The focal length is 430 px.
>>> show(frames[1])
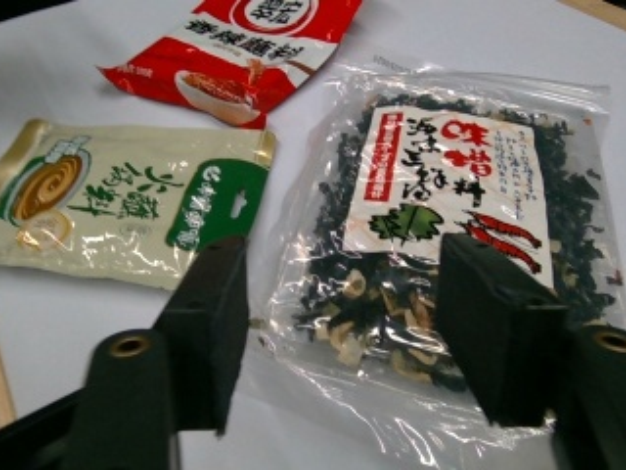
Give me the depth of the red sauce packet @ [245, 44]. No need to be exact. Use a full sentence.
From the viewpoint of this photo, the red sauce packet @ [245, 44] is 35 cm away.
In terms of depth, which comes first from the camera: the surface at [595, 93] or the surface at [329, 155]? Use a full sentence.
In the depth comparison of the surface at [595, 93] and the surface at [329, 155], the closer one is the surface at [329, 155].
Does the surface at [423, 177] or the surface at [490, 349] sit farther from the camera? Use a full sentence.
Between the surface at [423, 177] and the surface at [490, 349], the greater distance from the camera belongs to the surface at [423, 177].
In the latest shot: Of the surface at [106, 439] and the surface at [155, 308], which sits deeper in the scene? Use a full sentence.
In terms of distance to the camera, between the surface at [106, 439] and the surface at [155, 308] the larger belongs to the surface at [155, 308].
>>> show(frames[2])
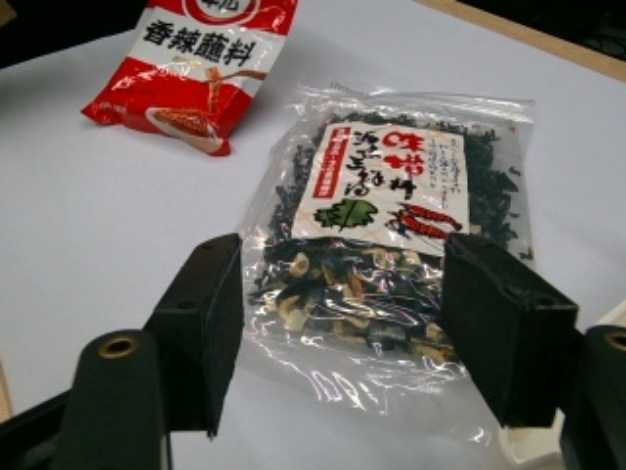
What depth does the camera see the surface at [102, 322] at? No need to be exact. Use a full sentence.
The range from the camera to the surface at [102, 322] is 24 cm.
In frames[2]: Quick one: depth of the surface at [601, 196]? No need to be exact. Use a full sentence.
Measured from the camera, the surface at [601, 196] is 29 cm away.
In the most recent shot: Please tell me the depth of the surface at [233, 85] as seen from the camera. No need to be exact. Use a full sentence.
The surface at [233, 85] has a depth from the camera of 34 cm.
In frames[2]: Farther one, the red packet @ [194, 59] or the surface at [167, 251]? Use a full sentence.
Ranking the red packet @ [194, 59] and the surface at [167, 251] by depth, the farther comes out as the red packet @ [194, 59].
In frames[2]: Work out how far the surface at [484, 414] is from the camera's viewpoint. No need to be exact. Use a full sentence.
The picture puts the surface at [484, 414] at a depth of 19 cm.
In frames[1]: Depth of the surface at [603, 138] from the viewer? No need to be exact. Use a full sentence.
The estimated depth of the surface at [603, 138] from the camera is 29 cm.
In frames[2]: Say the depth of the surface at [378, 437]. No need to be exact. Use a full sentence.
Relative to the camera, the surface at [378, 437] sits at a depth of 19 cm.
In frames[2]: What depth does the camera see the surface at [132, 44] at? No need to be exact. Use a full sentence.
The distance from the camera to the surface at [132, 44] is 38 cm.
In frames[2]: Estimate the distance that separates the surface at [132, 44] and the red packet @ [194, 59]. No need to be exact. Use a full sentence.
From the surface at [132, 44] to the red packet @ [194, 59] it is 7 cm.
